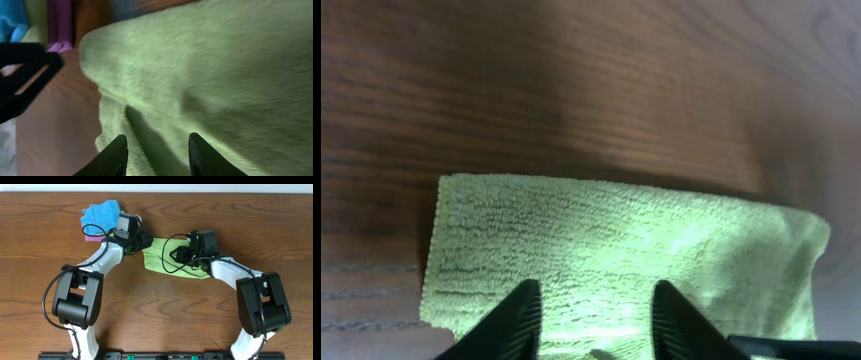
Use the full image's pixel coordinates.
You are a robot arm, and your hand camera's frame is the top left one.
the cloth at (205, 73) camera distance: 105 mm.
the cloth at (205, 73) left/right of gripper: Right.
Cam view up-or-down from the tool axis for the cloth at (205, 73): Up.
